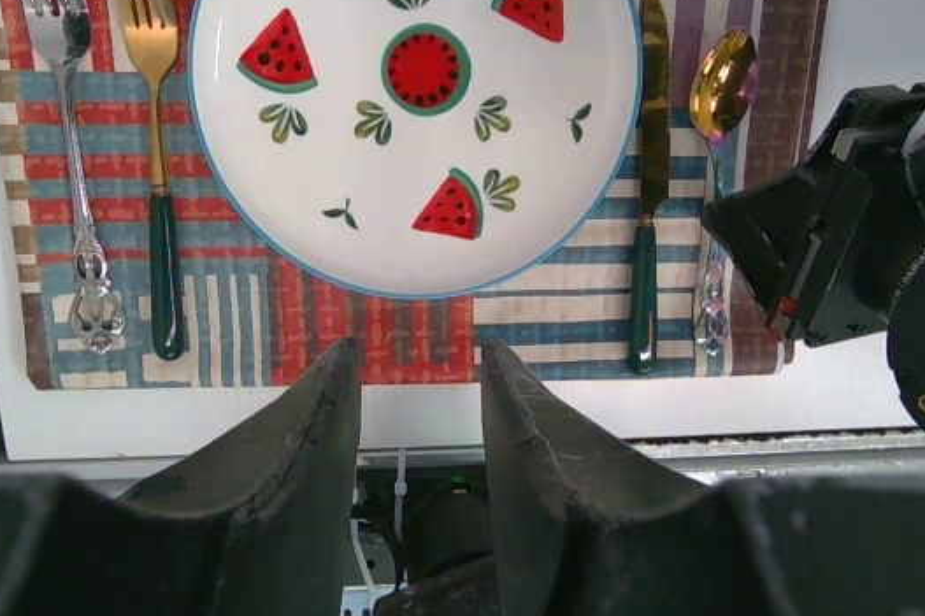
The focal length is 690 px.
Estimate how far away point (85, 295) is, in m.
0.337
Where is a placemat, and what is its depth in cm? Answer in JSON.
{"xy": [260, 316], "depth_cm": 35.1}
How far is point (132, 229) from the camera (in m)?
0.335
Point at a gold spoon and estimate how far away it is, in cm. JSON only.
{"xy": [722, 97], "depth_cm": 32.9}
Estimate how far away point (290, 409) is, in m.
0.102
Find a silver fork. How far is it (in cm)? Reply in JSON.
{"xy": [58, 21], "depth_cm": 30.5}
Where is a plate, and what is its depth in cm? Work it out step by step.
Position in the image: (416, 35)
Opposite edges: (190, 72), (639, 72)
Size in pixels = 639 - 190 = 449 px
Physical size ≈ 20.6 cm
Distance from the camera = focal length × physical size / size in pixels = 690 × 20.6 / 449 = 31.7 cm
